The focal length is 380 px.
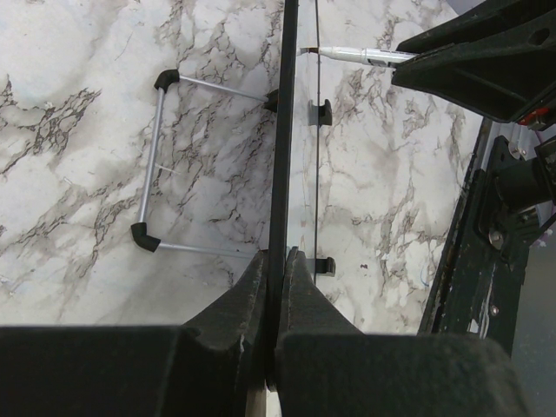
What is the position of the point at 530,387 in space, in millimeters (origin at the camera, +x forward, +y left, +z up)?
(448, -317, -224)

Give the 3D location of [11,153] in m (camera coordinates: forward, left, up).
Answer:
(0.262, 0.180, 0.037)

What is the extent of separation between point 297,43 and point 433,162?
38.9 cm

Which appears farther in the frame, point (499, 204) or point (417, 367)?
point (499, 204)

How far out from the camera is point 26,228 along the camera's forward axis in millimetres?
254

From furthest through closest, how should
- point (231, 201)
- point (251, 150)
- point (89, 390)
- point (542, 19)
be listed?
point (251, 150)
point (231, 201)
point (542, 19)
point (89, 390)

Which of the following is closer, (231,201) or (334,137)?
(231,201)

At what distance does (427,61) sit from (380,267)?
22.9cm

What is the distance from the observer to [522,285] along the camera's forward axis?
0.498 meters

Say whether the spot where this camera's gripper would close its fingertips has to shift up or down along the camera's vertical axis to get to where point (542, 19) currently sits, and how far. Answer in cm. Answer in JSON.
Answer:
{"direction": "up", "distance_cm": 11.5}

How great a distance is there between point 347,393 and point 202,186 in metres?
0.298

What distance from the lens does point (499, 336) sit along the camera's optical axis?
44.3 centimetres

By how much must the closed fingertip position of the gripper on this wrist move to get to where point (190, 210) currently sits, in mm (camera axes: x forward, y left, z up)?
(160, 71, 19)

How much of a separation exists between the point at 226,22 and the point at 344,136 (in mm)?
170

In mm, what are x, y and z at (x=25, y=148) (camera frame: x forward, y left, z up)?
(266, 174, 41)

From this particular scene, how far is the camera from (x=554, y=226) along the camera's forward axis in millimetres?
587

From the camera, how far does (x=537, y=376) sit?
461mm

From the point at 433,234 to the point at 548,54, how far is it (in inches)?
11.30

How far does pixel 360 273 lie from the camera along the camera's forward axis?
14.83 inches

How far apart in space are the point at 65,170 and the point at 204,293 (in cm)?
13.4

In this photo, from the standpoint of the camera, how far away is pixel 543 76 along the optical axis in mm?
198

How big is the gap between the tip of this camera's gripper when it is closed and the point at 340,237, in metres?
0.236

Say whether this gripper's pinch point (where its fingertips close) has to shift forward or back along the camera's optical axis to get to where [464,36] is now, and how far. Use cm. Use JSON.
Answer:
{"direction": "forward", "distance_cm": 6.7}

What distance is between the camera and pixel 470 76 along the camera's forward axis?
21.7cm

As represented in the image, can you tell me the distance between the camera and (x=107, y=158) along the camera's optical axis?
0.951 feet

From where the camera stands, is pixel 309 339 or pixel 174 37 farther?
pixel 174 37

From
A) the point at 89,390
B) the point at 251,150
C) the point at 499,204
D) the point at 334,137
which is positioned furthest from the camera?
the point at 499,204
